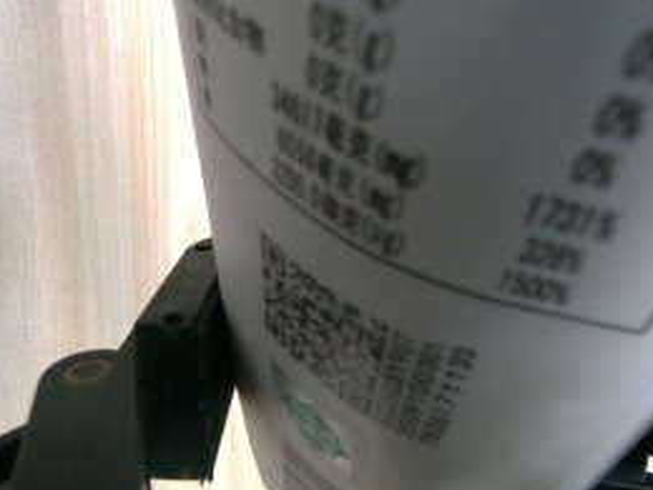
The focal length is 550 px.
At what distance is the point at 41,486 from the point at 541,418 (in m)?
0.053

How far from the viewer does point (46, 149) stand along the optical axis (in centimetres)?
15.1

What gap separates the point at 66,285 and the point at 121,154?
1.79 inches

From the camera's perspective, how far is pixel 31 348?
151 millimetres

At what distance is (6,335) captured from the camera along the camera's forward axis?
0.144 metres

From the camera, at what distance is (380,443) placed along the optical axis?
0.235 feet

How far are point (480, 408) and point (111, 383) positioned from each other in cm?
4.5

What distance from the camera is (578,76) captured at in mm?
38

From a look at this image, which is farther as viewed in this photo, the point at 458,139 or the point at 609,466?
the point at 609,466

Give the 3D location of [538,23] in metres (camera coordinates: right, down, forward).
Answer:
(0.015, -0.015, 0.037)

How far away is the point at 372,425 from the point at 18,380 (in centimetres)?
11.9

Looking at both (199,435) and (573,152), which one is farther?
(199,435)

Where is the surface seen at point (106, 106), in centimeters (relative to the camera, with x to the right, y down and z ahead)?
(-6.8, -4.3, 16.9)

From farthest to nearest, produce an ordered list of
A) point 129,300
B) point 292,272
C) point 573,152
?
1. point 129,300
2. point 292,272
3. point 573,152

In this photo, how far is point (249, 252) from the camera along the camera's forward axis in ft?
0.216

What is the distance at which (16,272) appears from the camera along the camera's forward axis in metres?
0.145

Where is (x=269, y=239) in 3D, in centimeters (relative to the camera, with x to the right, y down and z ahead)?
(-0.6, -0.1, 6.2)

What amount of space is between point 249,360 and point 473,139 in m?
0.051

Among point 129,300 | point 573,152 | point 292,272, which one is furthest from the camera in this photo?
point 129,300

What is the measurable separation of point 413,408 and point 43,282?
126mm

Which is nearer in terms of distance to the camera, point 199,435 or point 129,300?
point 199,435

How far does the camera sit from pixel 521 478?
6.9 cm

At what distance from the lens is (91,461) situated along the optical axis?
5.7 centimetres
